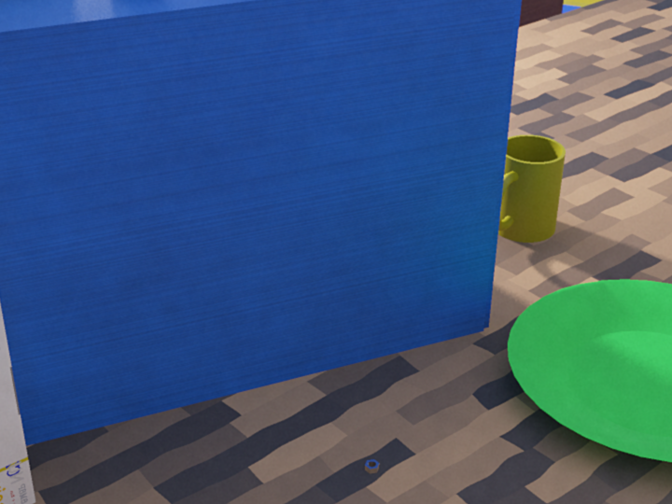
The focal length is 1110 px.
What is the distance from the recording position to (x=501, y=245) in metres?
1.12

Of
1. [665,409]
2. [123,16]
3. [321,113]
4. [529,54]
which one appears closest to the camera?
[123,16]

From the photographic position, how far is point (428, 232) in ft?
2.99

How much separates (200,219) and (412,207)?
7.00 inches

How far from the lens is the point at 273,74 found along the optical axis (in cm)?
78.4

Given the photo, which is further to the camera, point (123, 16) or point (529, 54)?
point (529, 54)

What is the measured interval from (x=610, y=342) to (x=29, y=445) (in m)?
0.50

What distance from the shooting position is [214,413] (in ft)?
2.93

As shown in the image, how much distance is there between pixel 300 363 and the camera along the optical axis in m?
0.93

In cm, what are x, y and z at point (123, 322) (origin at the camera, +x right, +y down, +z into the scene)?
(-16.0, 5.3, 83.6)

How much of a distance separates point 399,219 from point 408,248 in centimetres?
3.1

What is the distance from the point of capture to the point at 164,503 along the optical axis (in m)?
0.80

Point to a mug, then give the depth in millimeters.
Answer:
[531,188], 1094 millimeters

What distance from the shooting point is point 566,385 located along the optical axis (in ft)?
3.01

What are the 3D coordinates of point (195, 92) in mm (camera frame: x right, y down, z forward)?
(-97, -110, 768)

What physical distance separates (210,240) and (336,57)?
16.5 cm

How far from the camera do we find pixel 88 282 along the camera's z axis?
807 millimetres

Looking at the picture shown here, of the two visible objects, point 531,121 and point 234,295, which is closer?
point 234,295
